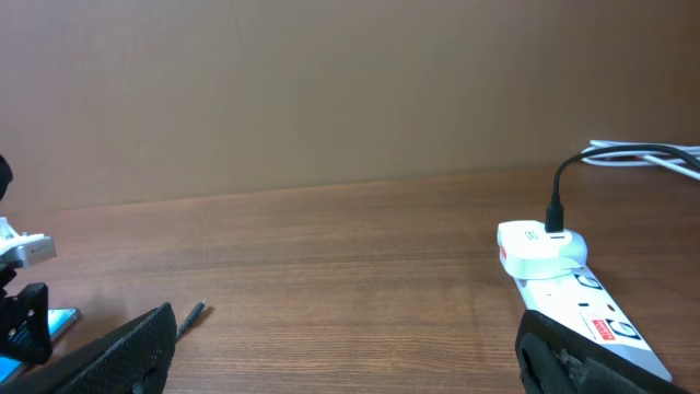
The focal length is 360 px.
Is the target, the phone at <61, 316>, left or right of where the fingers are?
The phone at <61, 316> lies to the gripper's left.

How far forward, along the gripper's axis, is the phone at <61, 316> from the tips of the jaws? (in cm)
Ignoring sideways offset, the phone at <61, 316> is ahead of the fingertips along the approach axis by 22.7 centimeters.

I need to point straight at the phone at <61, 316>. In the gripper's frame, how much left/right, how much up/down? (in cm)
Aligning the claw with the phone at <61, 316> in the tool frame takes 32.0 centimeters left and 21.5 centimeters down.

